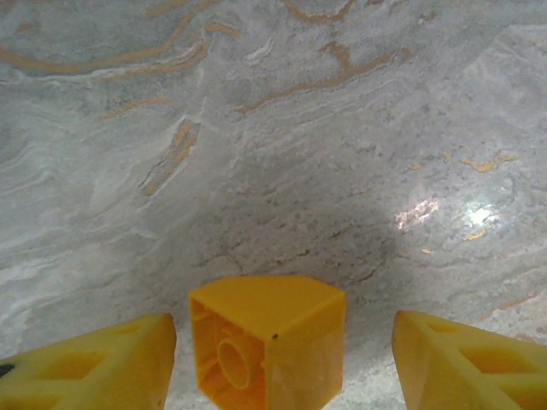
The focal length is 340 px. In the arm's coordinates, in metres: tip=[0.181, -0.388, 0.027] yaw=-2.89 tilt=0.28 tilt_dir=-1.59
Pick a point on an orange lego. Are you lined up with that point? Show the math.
Orange lego: pixel (267, 341)
Where the gripper would land: (282, 331)
Error right in the picture: about -0.005 m
Error up in the picture: about 0.010 m, ignoring height (the point only appears below the landing spot because of the viewpoint)
Picture right, in the arm's axes = (cos(yaw), sin(yaw)) = (cos(-2.89), sin(-2.89)) = (-0.969, -0.249)
Picture up, in the arm's axes = (-sin(yaw), cos(yaw)) = (0.249, -0.969)
Move = error right * picture right + error up * picture up = -0.005 * (-0.969, -0.249) + 0.010 * (0.249, -0.969) = (0.007, -0.008) m
Goal = tip + move = (0.181, -0.388) + (0.007, -0.008) = (0.188, -0.396) m
Distance to move = sqrt(0.007^2 + (-0.008)^2) = 0.011 m
Lined up (within 0.02 m)? 0.011 < 0.02, so yes
